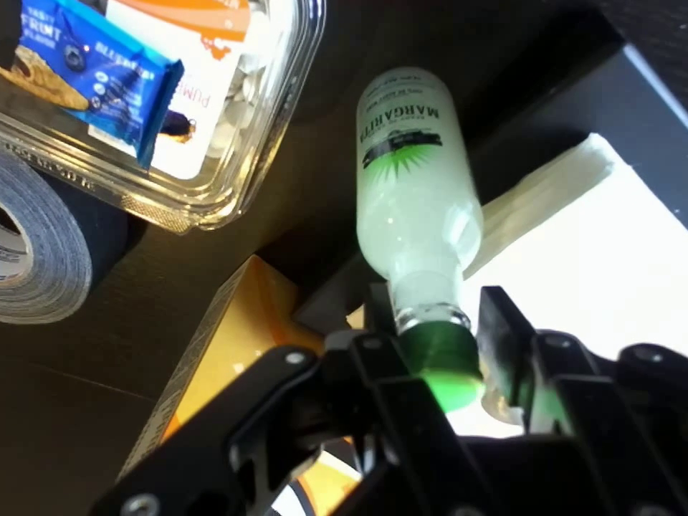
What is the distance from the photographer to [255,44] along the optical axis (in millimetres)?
200

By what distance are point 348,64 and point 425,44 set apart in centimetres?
3.9

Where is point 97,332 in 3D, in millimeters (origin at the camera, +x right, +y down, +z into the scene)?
(-198, 60, 421)

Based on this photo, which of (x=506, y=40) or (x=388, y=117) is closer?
(x=388, y=117)

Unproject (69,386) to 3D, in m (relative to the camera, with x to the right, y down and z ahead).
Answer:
(-0.247, 0.116, 0.471)

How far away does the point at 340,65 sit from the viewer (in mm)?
267

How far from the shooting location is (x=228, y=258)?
35.2cm

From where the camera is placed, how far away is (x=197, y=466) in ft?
0.287

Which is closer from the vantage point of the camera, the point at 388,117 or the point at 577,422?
the point at 577,422

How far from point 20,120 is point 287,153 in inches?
5.10

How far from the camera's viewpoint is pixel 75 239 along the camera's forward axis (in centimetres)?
28.6

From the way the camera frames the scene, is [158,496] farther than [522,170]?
No

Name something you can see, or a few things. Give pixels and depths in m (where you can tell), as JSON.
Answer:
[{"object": "tape roll", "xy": [52, 244], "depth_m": 0.292}, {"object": "clear plastic tray", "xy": [195, 208]}, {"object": "glass bottle", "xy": [413, 180]}]

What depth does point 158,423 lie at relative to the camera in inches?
8.91

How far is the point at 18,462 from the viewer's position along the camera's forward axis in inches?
22.50

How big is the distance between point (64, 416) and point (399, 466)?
1.701 ft

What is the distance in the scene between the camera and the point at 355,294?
0.296 meters

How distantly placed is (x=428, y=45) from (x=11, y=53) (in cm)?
17.8
